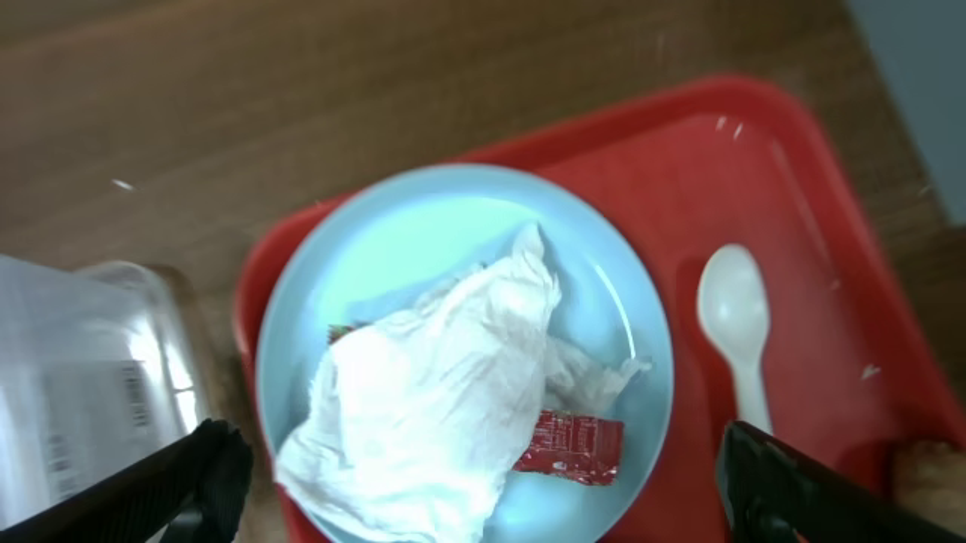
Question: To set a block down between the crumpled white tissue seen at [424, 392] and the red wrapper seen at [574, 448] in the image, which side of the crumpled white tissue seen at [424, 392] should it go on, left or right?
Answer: right

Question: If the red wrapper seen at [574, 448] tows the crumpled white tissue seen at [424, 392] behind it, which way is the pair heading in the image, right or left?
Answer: right

